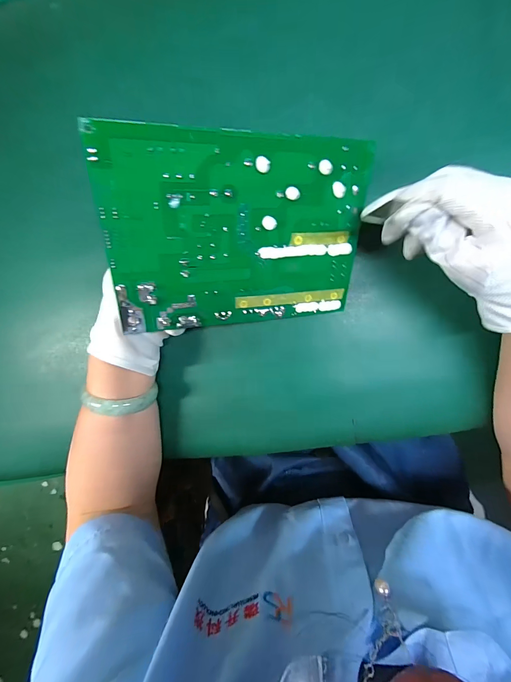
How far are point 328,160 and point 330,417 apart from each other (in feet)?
0.784

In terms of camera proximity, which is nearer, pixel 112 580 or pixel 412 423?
pixel 112 580

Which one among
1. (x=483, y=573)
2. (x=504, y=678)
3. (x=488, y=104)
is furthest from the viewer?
(x=488, y=104)

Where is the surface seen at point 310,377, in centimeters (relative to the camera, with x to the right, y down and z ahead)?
(6.1, 4.1, 33.2)

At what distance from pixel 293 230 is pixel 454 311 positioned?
0.588ft

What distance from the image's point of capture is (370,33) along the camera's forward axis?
28.7 centimetres

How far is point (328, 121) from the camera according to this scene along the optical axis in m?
0.289

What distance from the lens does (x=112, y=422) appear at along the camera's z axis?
0.279 metres

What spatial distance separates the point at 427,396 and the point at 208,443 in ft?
0.797

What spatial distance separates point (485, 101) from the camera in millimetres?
267

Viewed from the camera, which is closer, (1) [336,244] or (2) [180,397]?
(1) [336,244]

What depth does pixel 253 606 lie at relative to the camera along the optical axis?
0.218 meters

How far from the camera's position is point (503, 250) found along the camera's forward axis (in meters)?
0.187

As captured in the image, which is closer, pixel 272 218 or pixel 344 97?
pixel 272 218

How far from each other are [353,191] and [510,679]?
0.988 feet

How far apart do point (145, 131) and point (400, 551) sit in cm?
34.4

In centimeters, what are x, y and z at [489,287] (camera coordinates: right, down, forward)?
(16.0, -3.6, 20.4)

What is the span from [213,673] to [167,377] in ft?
0.756

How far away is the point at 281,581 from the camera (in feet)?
0.787

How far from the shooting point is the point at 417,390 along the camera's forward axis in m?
0.320

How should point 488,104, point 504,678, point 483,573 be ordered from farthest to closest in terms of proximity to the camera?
point 488,104 → point 483,573 → point 504,678

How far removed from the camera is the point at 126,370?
10.61 inches

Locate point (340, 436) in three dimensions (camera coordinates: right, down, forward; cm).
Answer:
(9.1, 10.2, 32.0)
